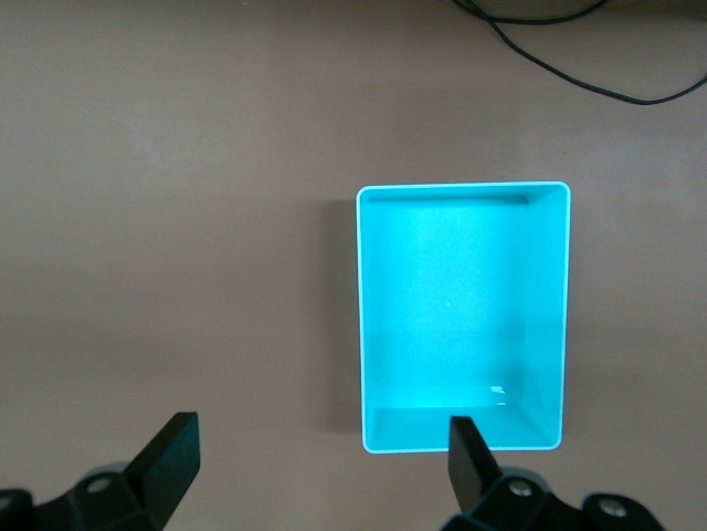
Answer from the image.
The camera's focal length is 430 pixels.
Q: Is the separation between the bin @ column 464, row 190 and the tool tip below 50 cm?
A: yes
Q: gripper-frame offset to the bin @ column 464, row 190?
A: right: 14.0 cm; up: 10.9 cm; forward: 34.6 cm
